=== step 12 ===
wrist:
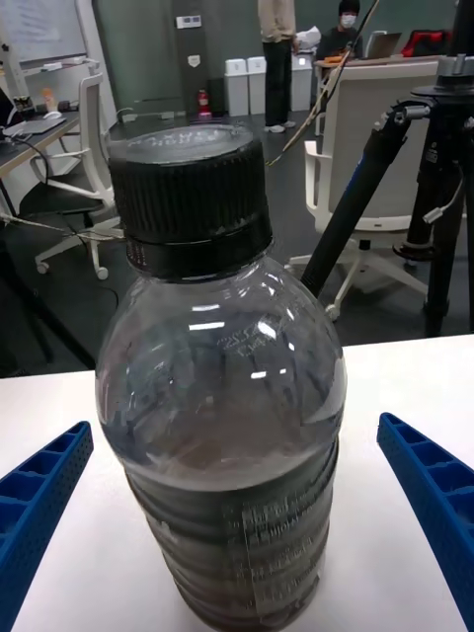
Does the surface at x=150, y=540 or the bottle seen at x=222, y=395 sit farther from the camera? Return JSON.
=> {"value": "surface at x=150, y=540"}
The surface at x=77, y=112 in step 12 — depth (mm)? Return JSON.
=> {"value_mm": 2279}
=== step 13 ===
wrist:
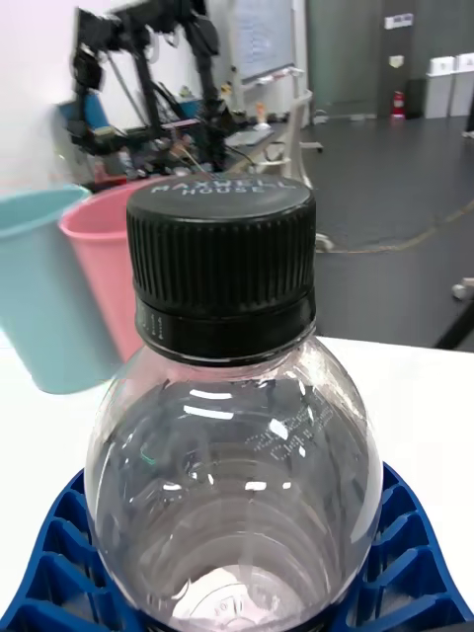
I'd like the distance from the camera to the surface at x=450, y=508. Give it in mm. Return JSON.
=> {"value_mm": 311}
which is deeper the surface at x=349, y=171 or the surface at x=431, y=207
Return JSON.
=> {"value": "surface at x=349, y=171"}
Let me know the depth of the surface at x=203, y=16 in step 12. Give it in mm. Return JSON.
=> {"value_mm": 5006}
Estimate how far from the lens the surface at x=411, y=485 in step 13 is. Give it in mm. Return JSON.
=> {"value_mm": 331}
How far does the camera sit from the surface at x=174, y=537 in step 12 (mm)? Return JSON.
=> {"value_mm": 107}
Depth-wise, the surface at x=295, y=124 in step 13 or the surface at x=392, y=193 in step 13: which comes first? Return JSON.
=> {"value": "surface at x=295, y=124 in step 13"}
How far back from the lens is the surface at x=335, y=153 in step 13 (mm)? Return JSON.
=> {"value_mm": 4557}
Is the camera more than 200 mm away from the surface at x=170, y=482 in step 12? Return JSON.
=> {"value": false}
